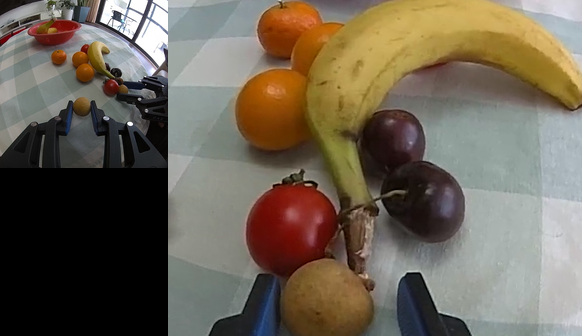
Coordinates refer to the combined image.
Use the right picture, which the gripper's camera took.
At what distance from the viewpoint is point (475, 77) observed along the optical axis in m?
0.20

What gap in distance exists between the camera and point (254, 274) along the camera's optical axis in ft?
0.45

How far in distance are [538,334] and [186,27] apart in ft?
1.04

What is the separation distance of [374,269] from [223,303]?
57 millimetres

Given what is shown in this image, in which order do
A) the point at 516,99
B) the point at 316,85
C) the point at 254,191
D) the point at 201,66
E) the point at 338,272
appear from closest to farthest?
the point at 338,272 → the point at 316,85 → the point at 254,191 → the point at 516,99 → the point at 201,66

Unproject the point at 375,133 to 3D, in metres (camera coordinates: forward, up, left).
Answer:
(0.145, 0.013, 0.000)

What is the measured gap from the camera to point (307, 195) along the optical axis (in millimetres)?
128

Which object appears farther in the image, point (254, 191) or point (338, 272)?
point (254, 191)

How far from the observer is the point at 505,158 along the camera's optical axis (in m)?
0.16

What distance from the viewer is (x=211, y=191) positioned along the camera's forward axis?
0.17m

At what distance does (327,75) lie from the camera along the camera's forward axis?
5.56 inches

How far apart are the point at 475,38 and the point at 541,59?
0.03 m

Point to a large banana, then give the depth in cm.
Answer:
[417, 40], 15.1 cm

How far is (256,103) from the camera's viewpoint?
0.513ft

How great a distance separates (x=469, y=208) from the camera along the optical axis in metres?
0.15

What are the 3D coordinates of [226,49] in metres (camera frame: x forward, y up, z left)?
(0.248, 0.083, 0.100)

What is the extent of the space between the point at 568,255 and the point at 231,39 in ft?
0.81

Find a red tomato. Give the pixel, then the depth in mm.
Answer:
[292, 228], 121 mm

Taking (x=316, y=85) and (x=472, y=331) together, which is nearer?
(x=472, y=331)
